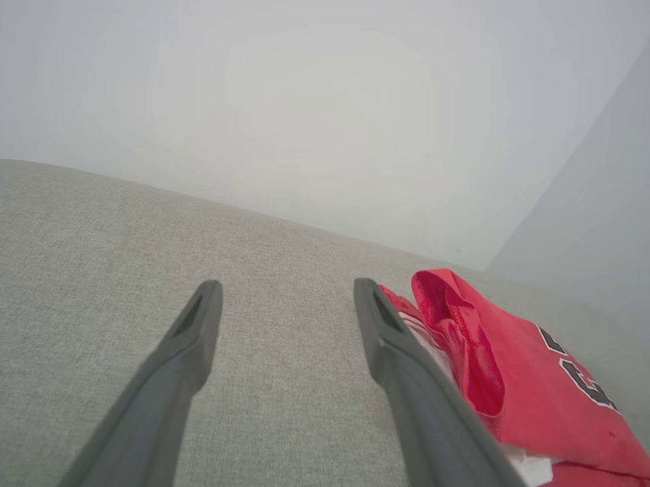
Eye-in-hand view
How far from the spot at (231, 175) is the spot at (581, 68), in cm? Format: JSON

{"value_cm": 66.3}

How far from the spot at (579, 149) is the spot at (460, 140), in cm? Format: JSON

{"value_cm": 25.3}

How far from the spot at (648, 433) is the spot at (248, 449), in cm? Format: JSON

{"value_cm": 36.1}

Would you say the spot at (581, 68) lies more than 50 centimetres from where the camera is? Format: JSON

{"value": true}

